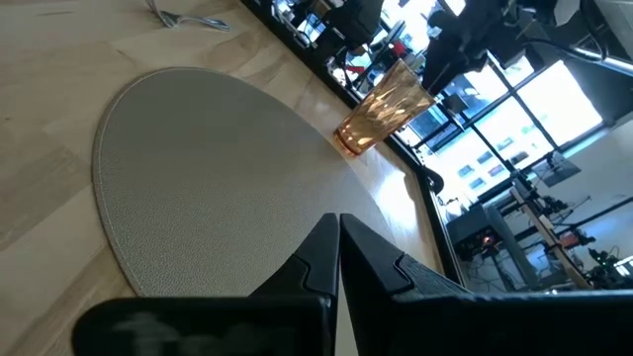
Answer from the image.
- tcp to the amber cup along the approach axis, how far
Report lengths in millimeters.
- 398 mm
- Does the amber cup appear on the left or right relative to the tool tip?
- right
